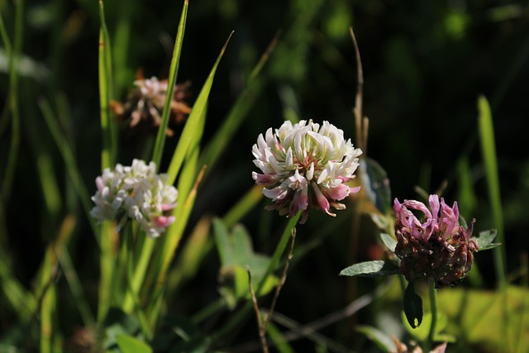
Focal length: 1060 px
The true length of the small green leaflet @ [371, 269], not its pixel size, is 11 millimetres.
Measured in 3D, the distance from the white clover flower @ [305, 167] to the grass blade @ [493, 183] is 86 millimetres.
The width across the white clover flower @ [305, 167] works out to 19 millimetres.
